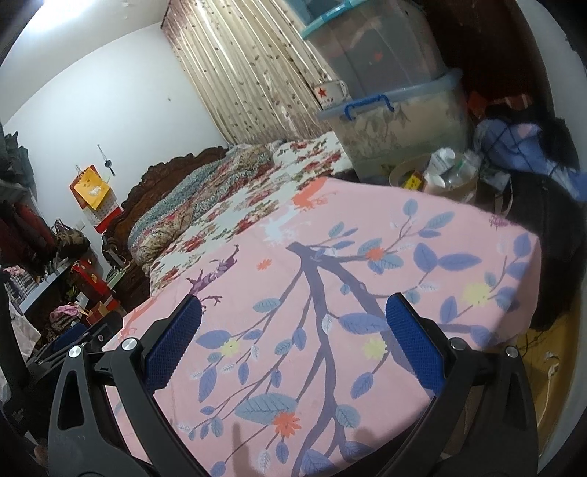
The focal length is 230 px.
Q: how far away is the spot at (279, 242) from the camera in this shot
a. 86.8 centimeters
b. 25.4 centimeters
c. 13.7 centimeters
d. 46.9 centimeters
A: d.
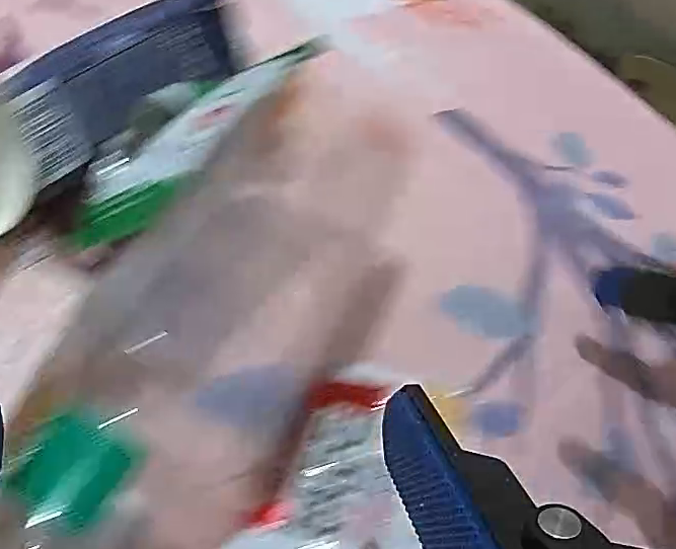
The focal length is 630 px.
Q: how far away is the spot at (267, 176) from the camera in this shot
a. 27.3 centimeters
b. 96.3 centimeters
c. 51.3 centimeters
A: a.
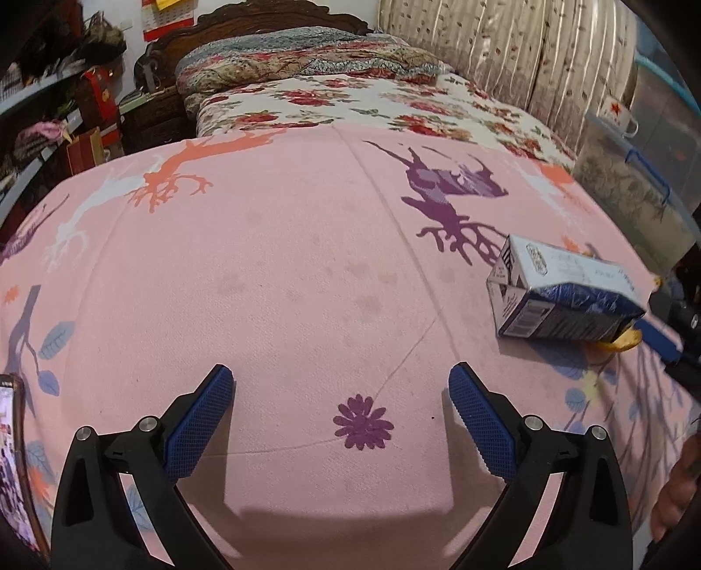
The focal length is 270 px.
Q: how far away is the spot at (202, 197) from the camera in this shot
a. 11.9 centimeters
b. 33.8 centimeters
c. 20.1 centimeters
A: c.
